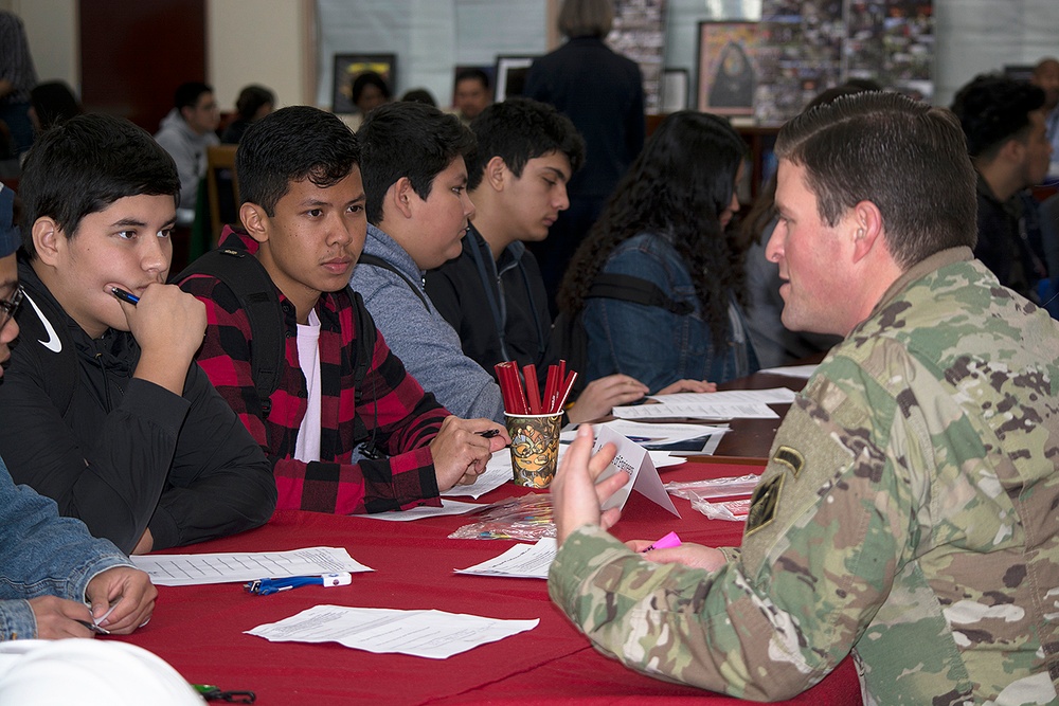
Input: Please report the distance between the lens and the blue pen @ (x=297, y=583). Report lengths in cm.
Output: 207.6
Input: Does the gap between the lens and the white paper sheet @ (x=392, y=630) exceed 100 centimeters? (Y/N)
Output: Y
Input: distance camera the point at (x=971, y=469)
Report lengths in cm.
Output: 181.0
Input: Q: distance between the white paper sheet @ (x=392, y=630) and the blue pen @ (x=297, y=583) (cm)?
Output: 18.8
